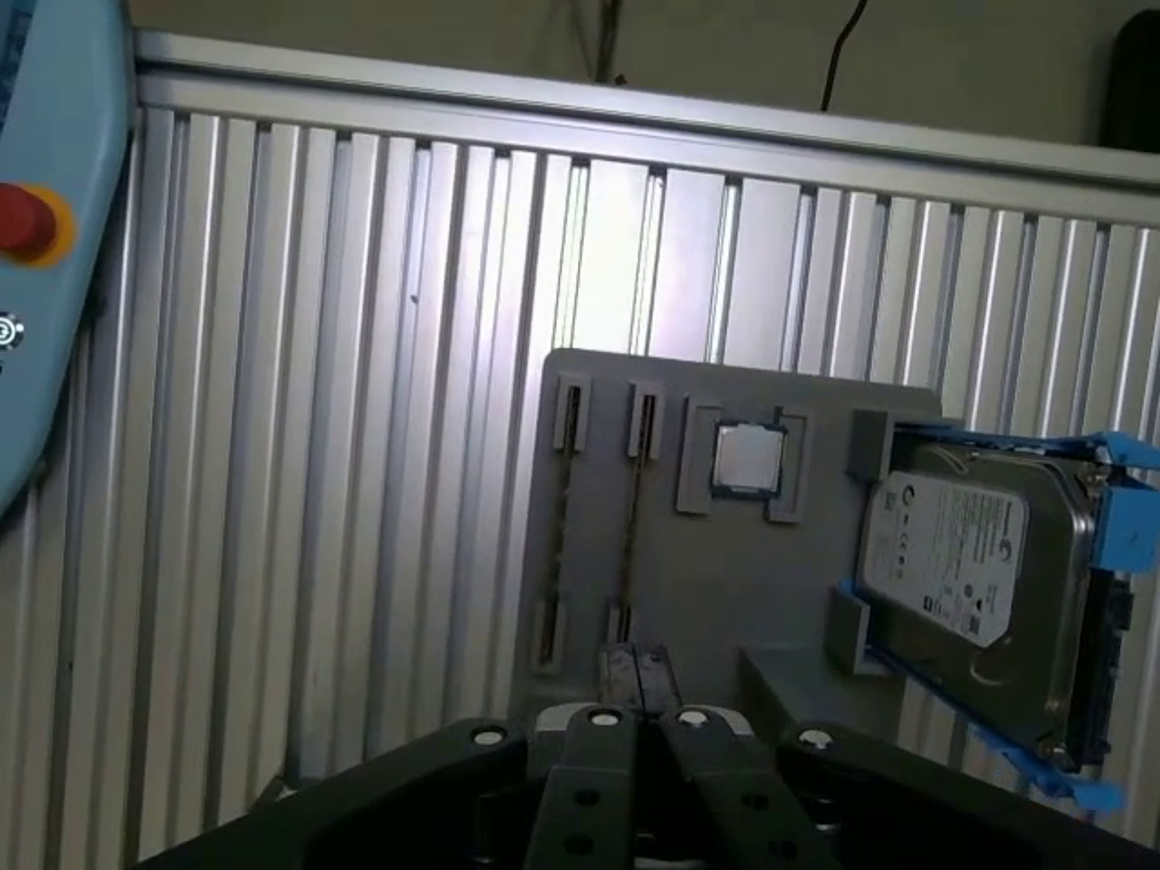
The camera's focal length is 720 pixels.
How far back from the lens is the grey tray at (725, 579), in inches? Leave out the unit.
14
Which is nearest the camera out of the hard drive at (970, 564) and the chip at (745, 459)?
hard drive
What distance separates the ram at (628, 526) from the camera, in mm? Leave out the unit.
363
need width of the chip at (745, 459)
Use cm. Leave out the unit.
3
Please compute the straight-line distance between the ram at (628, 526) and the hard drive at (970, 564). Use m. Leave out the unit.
0.15
